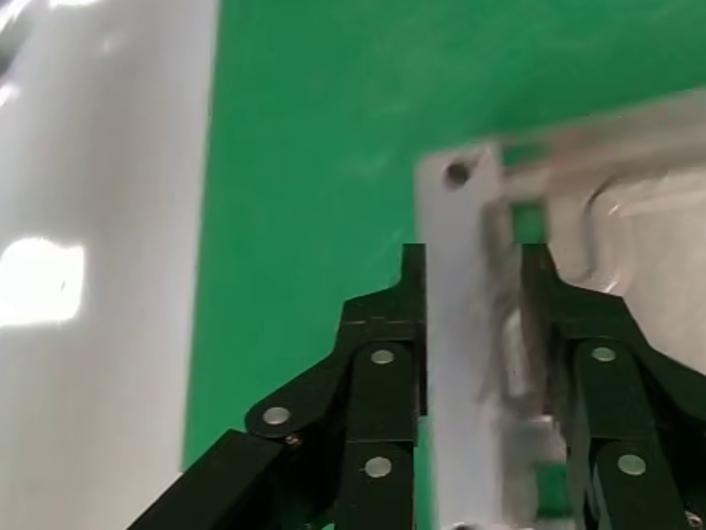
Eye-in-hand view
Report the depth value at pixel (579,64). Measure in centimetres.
20.8
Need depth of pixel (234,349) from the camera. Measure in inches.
9.5
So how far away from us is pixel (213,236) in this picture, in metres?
0.260
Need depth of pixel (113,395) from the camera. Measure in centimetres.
40.9
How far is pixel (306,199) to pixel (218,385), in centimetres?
7.0
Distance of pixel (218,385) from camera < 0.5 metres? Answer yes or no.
yes
